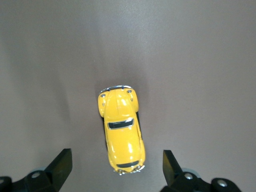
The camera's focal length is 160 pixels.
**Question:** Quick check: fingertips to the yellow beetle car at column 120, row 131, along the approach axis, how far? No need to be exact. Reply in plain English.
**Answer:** The fingertips would come level with the yellow beetle car at column 120, row 131 after a forward move of 1 cm.

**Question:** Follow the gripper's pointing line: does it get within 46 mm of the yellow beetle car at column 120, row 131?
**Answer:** Yes

